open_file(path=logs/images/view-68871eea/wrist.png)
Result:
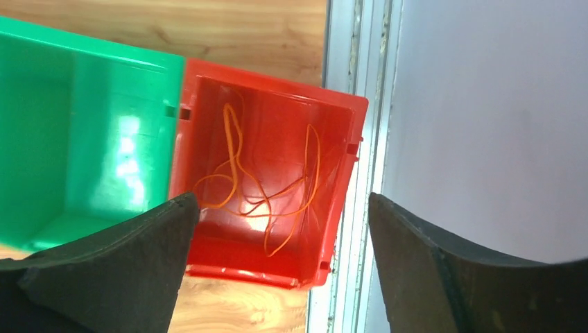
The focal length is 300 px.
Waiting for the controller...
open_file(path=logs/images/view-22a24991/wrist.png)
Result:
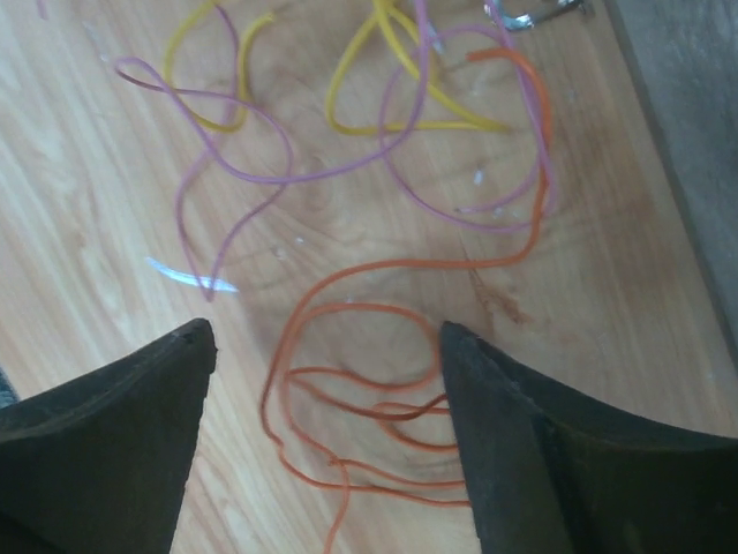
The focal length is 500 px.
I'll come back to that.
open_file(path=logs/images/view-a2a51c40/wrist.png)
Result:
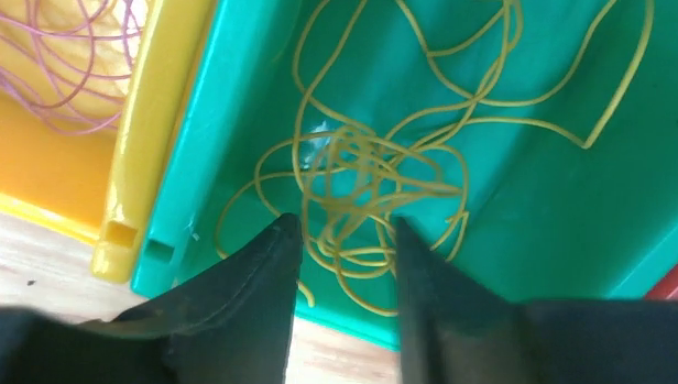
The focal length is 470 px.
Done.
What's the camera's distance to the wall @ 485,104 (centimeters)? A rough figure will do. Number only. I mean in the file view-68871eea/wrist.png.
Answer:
18
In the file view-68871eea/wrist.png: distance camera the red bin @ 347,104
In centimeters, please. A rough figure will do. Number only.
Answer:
20
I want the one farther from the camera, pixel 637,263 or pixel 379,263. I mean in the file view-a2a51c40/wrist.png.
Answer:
pixel 379,263
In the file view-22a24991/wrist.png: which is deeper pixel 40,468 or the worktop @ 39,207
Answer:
worktop @ 39,207
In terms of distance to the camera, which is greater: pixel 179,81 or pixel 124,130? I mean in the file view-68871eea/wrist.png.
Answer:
pixel 124,130
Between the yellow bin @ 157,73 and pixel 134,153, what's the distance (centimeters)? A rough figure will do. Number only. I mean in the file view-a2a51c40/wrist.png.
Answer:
2
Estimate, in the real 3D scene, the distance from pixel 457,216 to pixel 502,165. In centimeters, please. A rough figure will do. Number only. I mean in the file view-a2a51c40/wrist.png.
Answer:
3
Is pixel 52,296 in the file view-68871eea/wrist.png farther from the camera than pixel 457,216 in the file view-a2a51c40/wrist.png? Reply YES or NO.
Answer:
NO.
